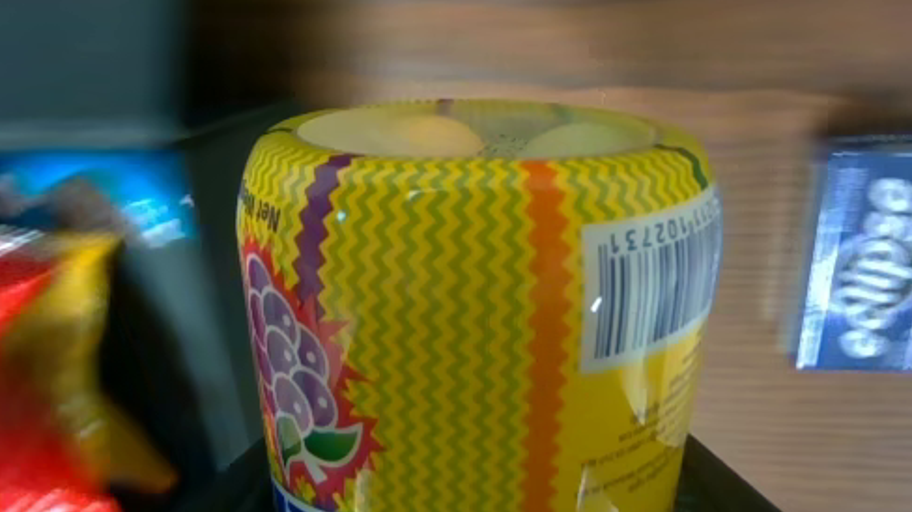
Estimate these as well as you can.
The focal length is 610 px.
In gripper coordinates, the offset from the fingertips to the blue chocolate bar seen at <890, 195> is 12.5 cm to the right, 1.5 cm up and 9.8 cm forward.
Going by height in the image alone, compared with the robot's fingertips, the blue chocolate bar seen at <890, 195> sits higher.
